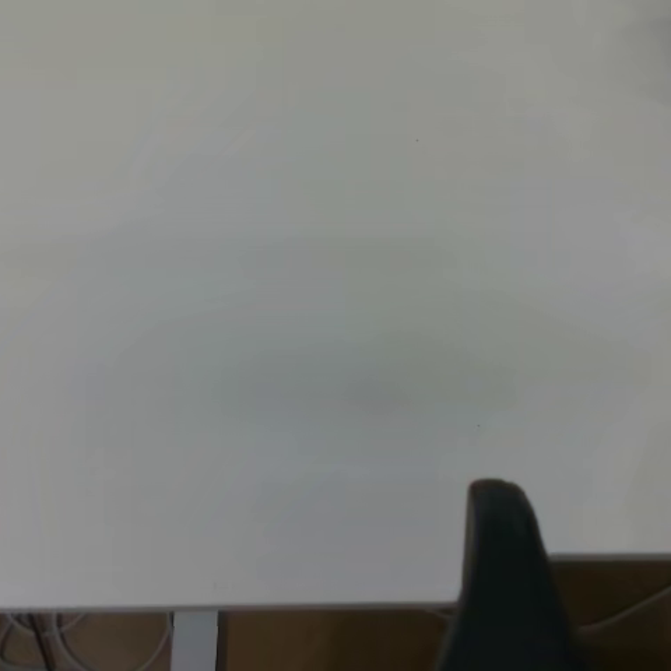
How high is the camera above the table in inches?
18.2 inches
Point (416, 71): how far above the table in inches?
0.0 inches
